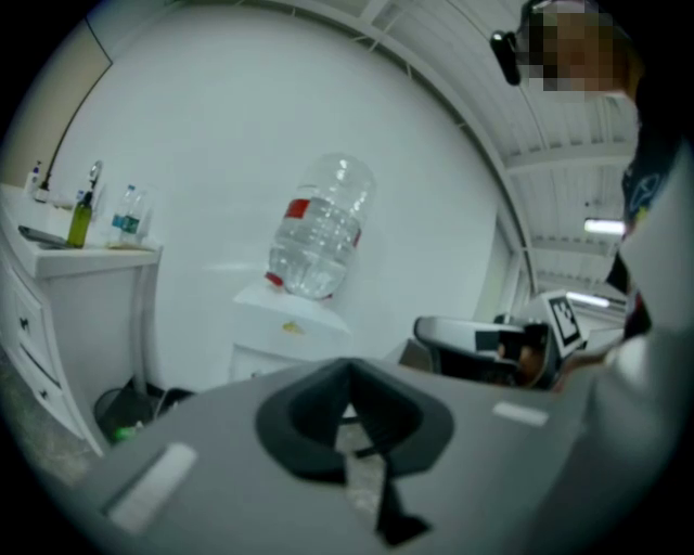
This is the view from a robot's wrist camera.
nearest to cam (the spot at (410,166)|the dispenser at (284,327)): The dispenser at (284,327)
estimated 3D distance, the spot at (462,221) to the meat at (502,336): No meat in view
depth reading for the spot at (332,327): 16in
